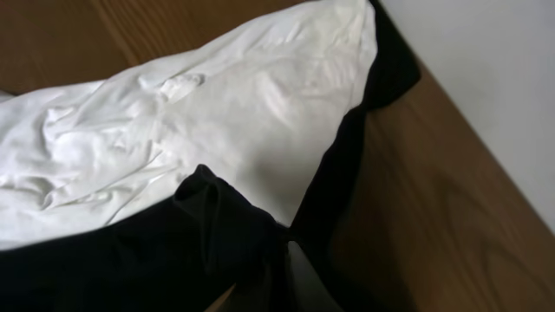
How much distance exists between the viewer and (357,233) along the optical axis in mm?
309

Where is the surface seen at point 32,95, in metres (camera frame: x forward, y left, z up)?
(0.263, 0.233, 0.057)

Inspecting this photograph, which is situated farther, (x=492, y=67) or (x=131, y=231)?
(x=492, y=67)

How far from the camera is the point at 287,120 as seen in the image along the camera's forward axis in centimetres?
29.9

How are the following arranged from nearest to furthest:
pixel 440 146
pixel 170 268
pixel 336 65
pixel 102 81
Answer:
1. pixel 170 268
2. pixel 102 81
3. pixel 336 65
4. pixel 440 146

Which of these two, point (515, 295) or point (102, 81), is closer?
point (102, 81)

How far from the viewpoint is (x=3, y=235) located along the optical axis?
23.2cm

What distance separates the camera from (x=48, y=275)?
22.9 centimetres

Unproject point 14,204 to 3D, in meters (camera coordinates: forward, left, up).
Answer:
(0.235, 0.224, -0.041)

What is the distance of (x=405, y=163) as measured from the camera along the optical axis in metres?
0.35

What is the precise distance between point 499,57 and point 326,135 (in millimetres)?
223

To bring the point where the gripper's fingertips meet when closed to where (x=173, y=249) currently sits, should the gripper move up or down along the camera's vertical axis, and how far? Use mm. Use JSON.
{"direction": "down", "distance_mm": 49}

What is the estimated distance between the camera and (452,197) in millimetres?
348

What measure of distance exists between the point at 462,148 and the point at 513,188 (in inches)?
3.42

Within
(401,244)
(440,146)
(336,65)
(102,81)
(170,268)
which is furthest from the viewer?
(440,146)

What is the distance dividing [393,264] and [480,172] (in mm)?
182

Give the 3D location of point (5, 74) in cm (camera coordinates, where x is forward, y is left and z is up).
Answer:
(27.7, 27.2, 8.2)

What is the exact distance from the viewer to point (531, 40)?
0.955ft

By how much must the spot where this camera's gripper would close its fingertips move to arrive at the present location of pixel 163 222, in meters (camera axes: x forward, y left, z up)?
(0.159, 0.104, -0.026)

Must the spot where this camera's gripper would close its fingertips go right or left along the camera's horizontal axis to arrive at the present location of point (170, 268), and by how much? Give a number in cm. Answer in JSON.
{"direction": "left", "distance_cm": 9.5}

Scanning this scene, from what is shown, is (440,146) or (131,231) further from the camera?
(440,146)

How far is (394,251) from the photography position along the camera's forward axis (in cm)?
31.2

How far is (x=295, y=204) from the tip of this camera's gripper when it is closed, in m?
0.19

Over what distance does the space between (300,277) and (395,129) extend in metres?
0.33

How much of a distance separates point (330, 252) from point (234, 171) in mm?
133

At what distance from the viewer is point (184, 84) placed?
0.29 m
